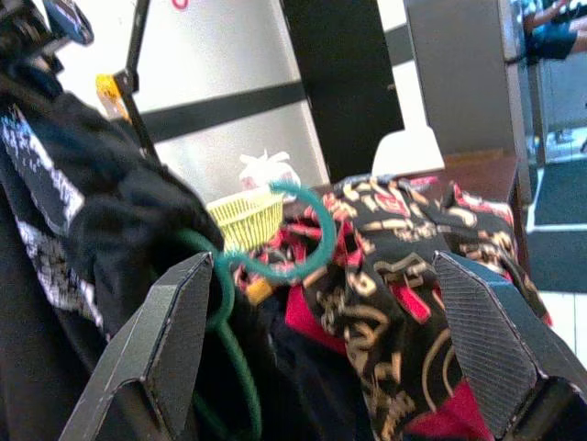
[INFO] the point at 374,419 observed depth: 40.4cm
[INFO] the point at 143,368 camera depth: 6.7cm
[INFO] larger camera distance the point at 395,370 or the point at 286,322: the point at 286,322
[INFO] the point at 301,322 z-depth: 45.8cm
